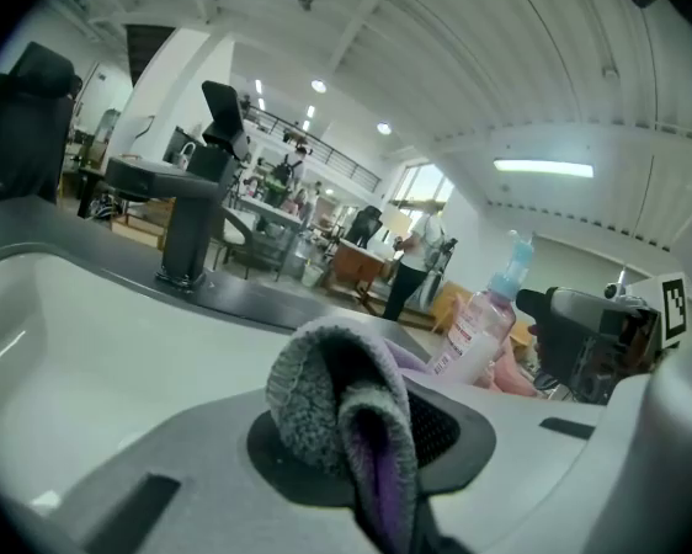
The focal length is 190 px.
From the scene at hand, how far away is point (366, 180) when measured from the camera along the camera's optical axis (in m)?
5.491

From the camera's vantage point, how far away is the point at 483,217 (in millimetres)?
3393

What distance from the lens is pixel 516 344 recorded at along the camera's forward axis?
1.955 metres

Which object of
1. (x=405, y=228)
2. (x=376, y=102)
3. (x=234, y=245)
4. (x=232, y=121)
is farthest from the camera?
(x=405, y=228)

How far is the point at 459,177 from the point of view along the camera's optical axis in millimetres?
2841

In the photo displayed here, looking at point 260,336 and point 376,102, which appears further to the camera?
point 376,102

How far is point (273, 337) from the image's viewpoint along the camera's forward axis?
0.205 m

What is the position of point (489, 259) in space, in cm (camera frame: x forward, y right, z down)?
(315.8, 289.0, -36.6)

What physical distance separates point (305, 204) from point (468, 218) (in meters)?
3.879

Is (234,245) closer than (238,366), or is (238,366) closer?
(238,366)

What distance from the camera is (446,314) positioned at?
10.076 ft

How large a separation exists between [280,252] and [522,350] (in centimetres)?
392.2

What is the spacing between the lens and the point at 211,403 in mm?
106

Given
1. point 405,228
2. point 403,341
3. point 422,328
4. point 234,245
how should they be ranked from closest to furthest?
point 403,341 → point 234,245 → point 422,328 → point 405,228

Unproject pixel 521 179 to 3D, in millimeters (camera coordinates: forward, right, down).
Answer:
(1979, 2684, -1541)

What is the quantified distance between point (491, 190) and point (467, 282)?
1.950m

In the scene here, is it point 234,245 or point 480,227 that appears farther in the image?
point 480,227

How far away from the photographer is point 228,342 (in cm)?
16.5

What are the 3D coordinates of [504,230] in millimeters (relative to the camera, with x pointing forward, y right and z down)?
(2961, 3165, -943)

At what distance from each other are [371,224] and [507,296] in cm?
282.9

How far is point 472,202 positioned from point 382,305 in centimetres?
284.7

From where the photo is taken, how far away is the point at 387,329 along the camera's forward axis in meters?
0.368

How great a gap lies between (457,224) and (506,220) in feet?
3.822
